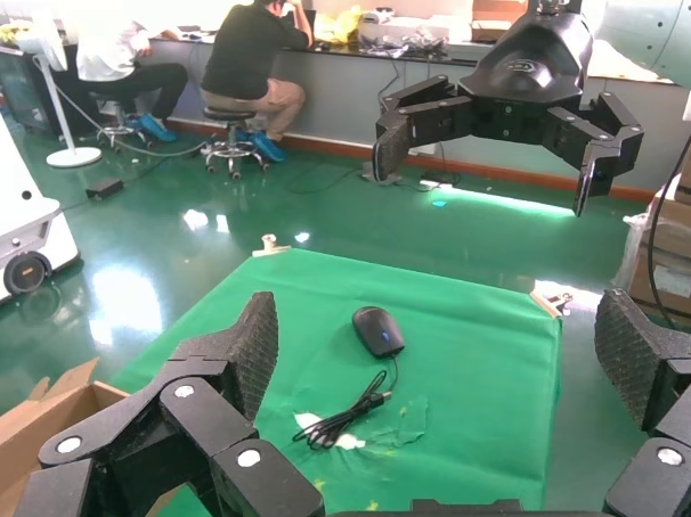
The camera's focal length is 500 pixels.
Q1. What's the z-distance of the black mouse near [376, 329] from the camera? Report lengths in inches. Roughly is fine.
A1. about 30in

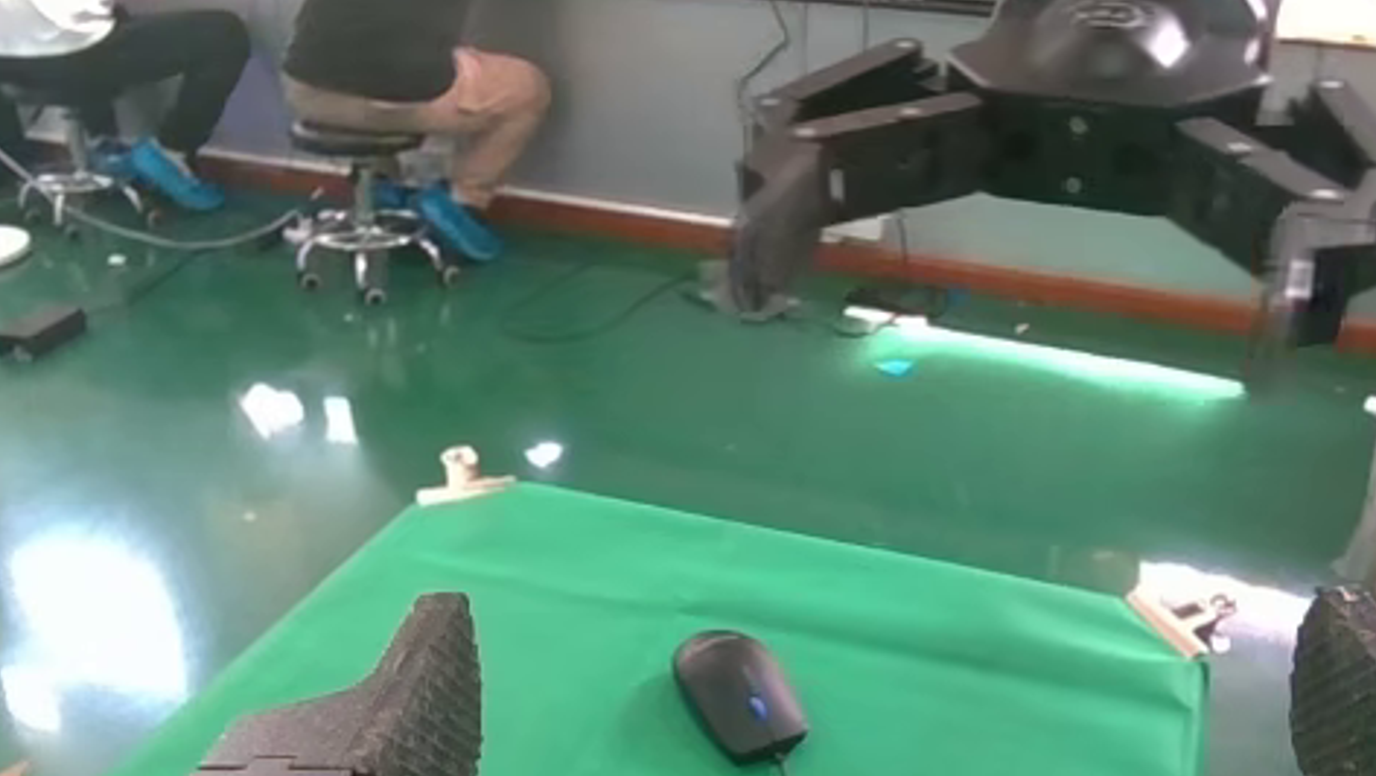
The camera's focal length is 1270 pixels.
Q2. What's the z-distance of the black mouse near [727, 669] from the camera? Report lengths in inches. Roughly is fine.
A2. about 30in

